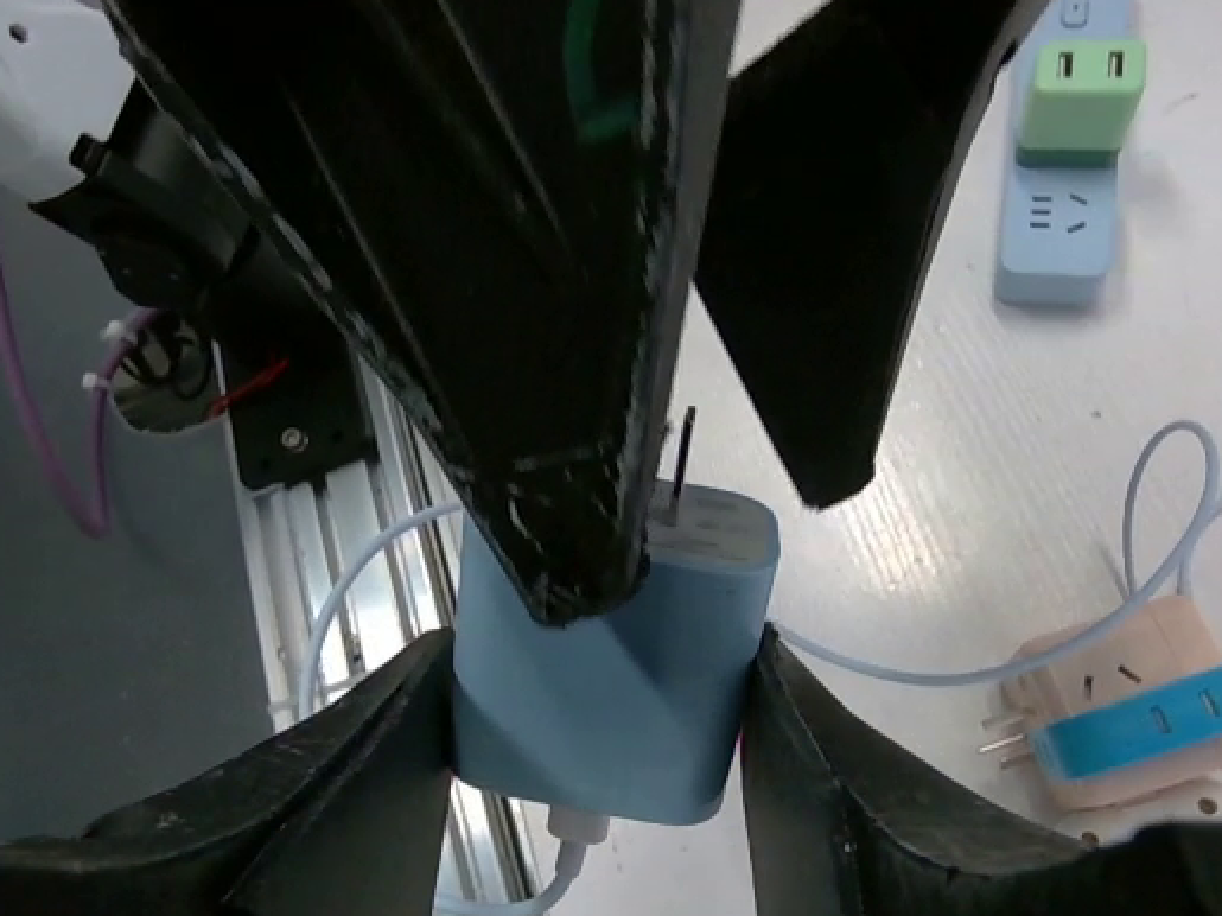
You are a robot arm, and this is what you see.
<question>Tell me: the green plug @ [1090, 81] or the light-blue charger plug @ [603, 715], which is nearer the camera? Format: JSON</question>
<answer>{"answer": "light-blue charger plug"}</answer>
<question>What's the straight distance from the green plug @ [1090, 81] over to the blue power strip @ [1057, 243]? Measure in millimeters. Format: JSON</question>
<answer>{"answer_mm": 61}</answer>
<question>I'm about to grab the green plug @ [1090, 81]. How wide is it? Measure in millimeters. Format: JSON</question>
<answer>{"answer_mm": 40}</answer>
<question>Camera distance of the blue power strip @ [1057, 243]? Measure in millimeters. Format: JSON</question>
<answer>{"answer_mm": 384}</answer>
